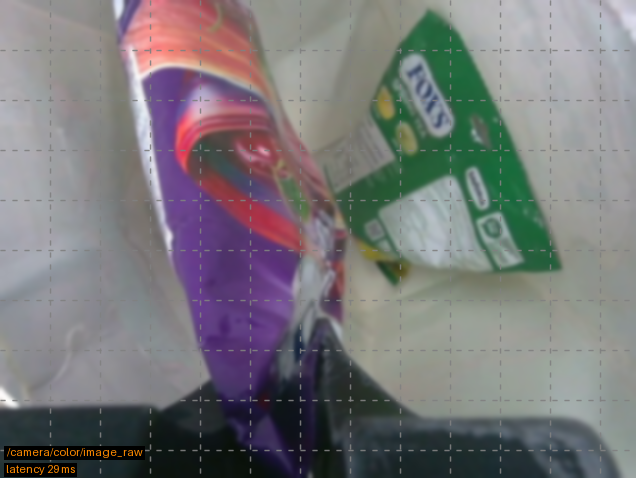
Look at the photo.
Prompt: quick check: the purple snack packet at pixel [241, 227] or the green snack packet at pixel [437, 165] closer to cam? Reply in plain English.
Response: In this photo, of the purple snack packet at pixel [241, 227] and the green snack packet at pixel [437, 165], the one closer to the camera is the purple snack packet.

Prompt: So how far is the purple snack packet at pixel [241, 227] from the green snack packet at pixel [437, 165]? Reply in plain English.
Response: The direct distance between the purple snack packet at pixel [241, 227] and the green snack packet at pixel [437, 165] works out to 17.5 cm.

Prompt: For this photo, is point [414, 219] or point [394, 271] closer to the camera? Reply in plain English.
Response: Looking at point [414, 219] and point [394, 271], what sits nearer the lens is point [414, 219].

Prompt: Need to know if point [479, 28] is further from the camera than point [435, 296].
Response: no

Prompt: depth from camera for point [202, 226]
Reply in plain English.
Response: Point [202, 226] is at a depth of 8.1 cm.

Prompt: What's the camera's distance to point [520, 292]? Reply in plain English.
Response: In this image, the depth of point [520, 292] is roughly 24.2 cm.

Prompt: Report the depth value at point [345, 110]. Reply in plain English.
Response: Relative to the camera, point [345, 110] sits at a depth of 31.8 cm.

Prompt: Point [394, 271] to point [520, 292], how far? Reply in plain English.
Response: As the crow flies, point [394, 271] to point [520, 292] is 9.1 cm.

